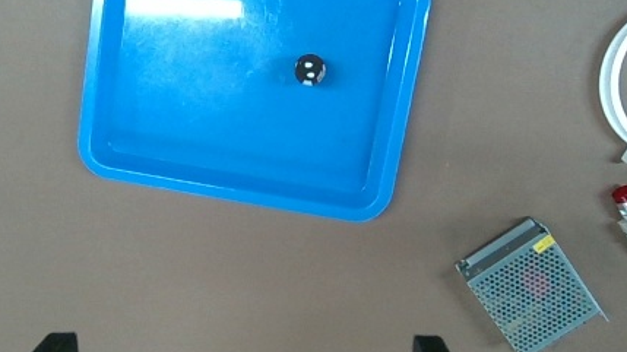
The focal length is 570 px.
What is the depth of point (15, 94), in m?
0.618
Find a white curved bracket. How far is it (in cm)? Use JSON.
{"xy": [608, 83], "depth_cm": 57.3}
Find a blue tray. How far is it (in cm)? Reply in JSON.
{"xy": [206, 18], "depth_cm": 59.5}
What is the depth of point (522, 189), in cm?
61.3
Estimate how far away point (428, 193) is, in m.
0.618
